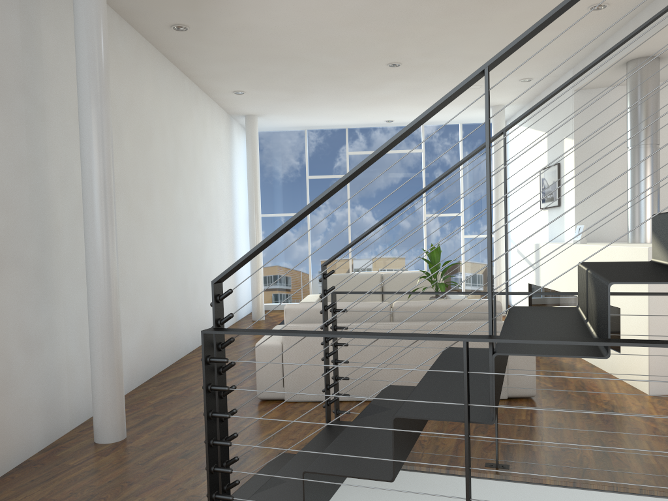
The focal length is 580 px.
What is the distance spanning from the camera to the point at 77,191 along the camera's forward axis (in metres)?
3.09

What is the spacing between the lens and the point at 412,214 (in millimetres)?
7732

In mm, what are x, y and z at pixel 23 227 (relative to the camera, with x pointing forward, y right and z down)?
(2594, -1392, -172)

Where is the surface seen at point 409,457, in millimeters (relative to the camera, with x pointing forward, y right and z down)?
(2469, 322, 820)

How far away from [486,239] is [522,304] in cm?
197

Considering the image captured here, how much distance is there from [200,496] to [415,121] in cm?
158

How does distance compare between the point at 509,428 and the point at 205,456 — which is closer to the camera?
the point at 205,456

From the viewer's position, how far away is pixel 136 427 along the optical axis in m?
2.98

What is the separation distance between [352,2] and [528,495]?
9.62 ft

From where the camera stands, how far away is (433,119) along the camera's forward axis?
729 cm

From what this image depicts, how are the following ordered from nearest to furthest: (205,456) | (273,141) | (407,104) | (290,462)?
(290,462)
(205,456)
(407,104)
(273,141)

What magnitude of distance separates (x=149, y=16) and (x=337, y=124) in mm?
3890

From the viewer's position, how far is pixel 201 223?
5.42 m

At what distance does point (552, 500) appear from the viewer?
220cm

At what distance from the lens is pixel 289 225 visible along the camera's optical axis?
1519 mm

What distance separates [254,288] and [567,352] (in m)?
5.67

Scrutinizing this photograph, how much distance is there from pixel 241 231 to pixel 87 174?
4.50 meters

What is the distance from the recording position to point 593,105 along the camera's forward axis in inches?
201

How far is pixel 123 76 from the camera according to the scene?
373 cm

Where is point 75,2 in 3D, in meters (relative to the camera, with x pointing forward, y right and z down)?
(2.66, -1.19, -1.21)

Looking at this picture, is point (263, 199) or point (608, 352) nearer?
point (608, 352)

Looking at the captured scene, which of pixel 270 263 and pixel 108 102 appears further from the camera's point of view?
pixel 270 263

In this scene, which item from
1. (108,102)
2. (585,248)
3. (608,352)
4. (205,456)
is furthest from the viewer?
(585,248)
